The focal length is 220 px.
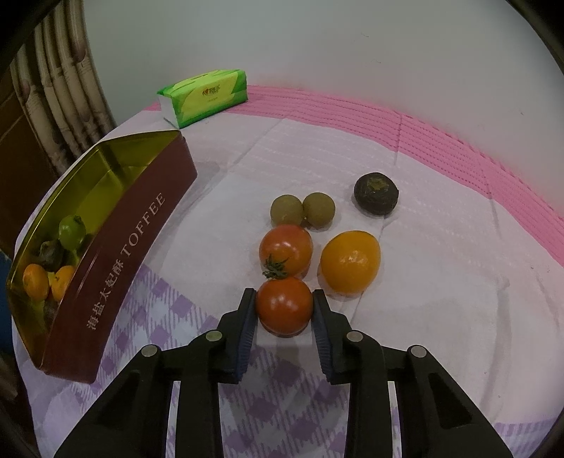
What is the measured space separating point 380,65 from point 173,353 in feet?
1.389

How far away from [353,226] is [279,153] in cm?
11.3

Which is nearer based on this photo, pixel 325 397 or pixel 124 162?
pixel 325 397

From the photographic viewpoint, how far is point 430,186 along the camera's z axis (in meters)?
0.185

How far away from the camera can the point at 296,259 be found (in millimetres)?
118

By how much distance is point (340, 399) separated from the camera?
0.092 meters

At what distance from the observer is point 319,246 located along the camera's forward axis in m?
0.149

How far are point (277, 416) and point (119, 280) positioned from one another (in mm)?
138

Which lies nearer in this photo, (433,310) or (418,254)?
(433,310)

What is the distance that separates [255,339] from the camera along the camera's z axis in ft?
0.377

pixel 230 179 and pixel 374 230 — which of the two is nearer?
pixel 374 230

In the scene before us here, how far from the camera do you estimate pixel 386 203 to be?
0.500ft

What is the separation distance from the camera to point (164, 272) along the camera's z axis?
5.53 inches

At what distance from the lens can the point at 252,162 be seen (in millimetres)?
207

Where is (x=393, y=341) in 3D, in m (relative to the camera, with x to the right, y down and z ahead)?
(0.067, 0.062, 0.109)

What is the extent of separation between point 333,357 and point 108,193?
0.284 metres

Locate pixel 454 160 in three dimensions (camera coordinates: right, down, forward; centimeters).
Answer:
(23.9, -11.0, 21.6)

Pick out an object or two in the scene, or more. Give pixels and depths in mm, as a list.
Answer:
- tablecloth (441, 282): 127 mm
- yellow fruit (350, 261): 112 mm
